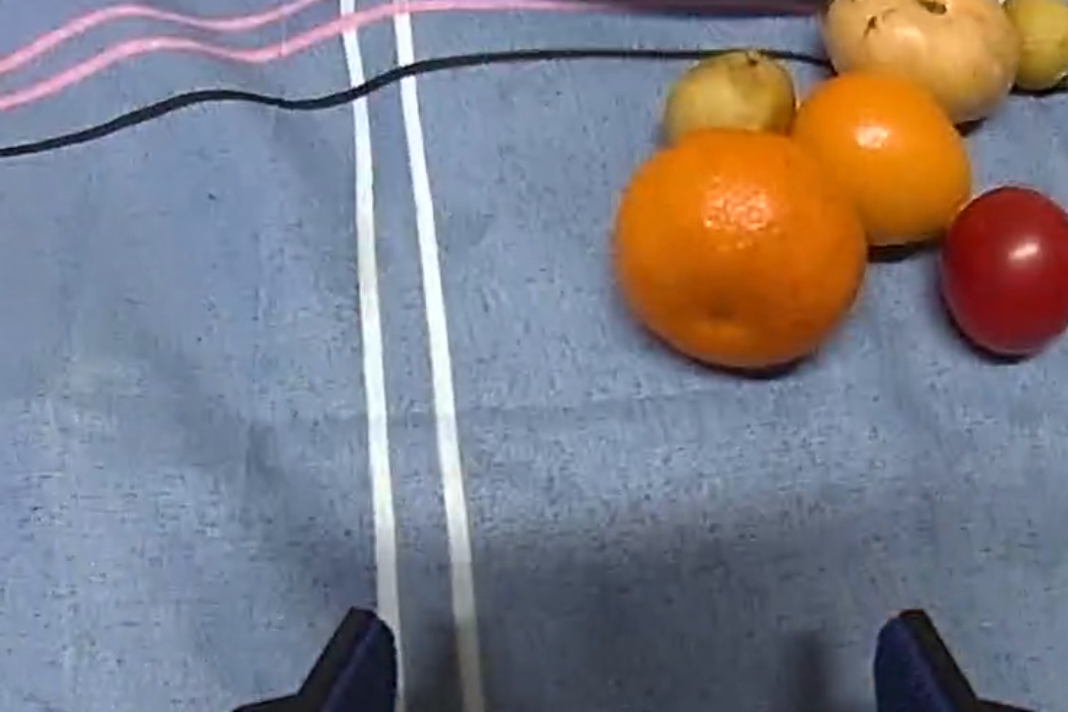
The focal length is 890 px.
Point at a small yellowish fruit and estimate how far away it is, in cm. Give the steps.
Pixel: (728, 96)
Endpoints: (665, 101), (795, 89)
Size in pixels = sqrt((795 - 665)^2 + (101 - 89)^2) = 131 px
Real size ≈ 2.7 cm
Distance from the camera = focal length * real size / size in pixels = 890 * 2.7 / 131 = 18.3 cm
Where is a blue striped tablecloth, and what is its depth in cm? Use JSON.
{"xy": [54, 371], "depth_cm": 15.9}
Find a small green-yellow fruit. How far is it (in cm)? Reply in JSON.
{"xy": [1046, 38], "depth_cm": 19.2}
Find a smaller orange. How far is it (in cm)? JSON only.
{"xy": [887, 157], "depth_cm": 16.1}
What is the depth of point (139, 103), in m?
0.187
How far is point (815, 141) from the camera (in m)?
0.165
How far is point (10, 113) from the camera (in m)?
0.186
